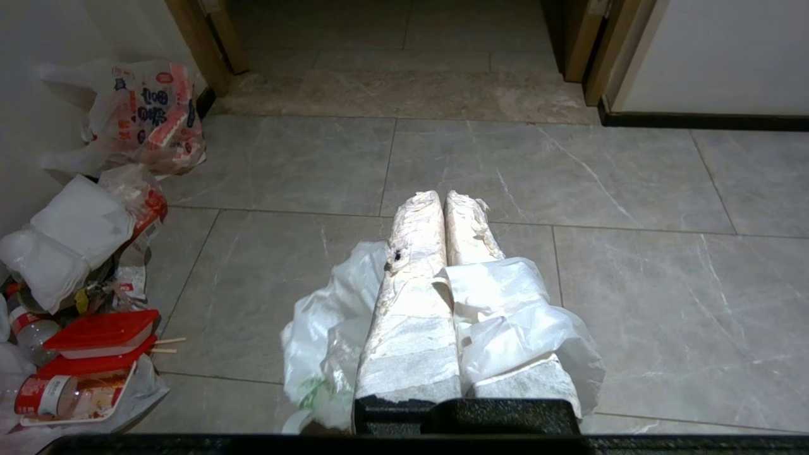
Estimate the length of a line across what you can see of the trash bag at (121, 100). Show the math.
True size ≈ 24.3 cm
Edges: (121, 63), (122, 164)
Size in the image = sqrt((122 - 121)^2 + (164 - 63)^2) = 101 px
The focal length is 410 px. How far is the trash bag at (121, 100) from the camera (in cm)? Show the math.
Distance = focal length * true size / size in the image = 410 * 24.3 / 101 = 98.6 cm
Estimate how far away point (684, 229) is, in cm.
91.2
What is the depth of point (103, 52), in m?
1.065
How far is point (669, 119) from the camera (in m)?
1.092
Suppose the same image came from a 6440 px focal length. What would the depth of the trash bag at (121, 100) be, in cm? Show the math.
Distance = focal length * true size / size in the image = 6440 * 24.3 / 101 = 1549.4 cm
